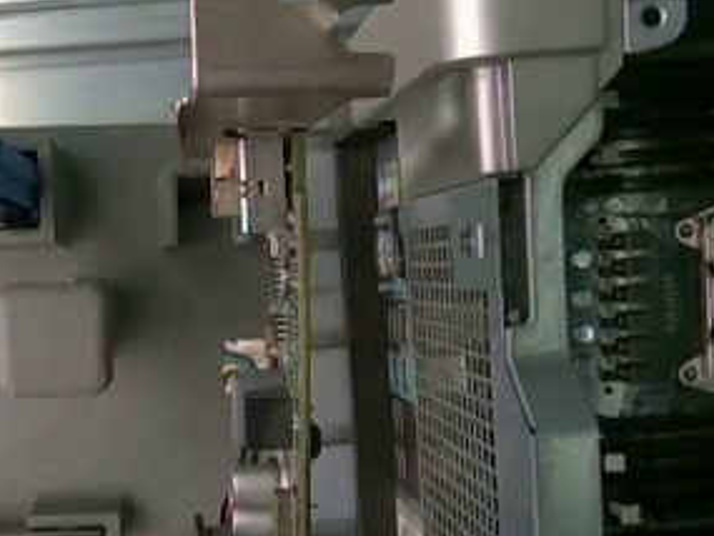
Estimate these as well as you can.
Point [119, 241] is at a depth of 0.384 metres.
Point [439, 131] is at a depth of 0.339 metres.
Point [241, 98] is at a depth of 0.135 metres.
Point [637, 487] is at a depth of 0.401 metres.
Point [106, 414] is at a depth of 0.384 metres.
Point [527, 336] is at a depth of 0.258 metres.
